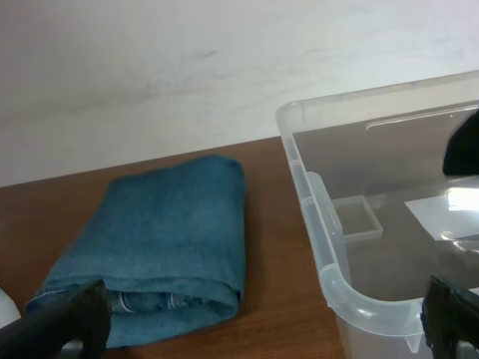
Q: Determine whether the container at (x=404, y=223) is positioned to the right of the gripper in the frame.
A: yes
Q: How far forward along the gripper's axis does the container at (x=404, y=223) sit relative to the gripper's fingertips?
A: Something like 22.9 cm.
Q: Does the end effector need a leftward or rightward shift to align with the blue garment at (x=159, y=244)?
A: For the blue garment at (x=159, y=244), it's left.
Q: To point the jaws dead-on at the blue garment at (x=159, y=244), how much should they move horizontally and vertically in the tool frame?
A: You'd move 10.8 cm to the left and 12.4 cm down.
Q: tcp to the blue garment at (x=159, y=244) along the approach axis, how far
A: Still 18.6 cm.
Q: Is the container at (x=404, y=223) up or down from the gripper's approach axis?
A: In gripper coordinates, pointing straight at the container at (x=404, y=223) requires the gripper to move down.
